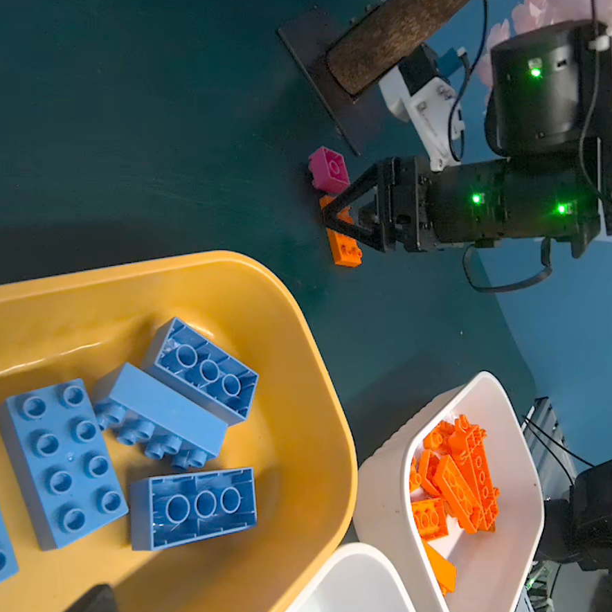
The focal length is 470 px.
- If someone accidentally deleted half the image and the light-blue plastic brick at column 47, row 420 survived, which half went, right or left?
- Right
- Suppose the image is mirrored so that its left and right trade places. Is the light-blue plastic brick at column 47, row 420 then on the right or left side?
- Right
